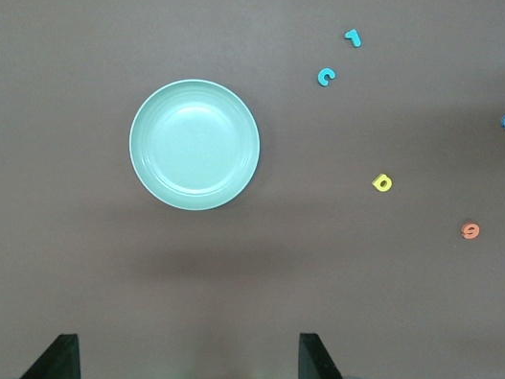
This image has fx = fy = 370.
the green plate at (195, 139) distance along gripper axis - 43 cm
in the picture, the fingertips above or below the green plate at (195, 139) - below
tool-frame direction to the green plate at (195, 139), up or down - up
